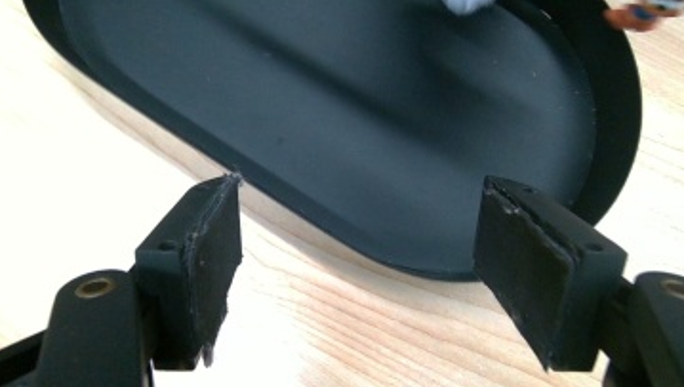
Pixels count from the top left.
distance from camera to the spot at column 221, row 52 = 20.5 centimeters
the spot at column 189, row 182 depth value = 19.9 centimeters
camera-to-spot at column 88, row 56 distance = 20.5 centimeters
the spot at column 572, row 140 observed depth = 20.1 centimeters
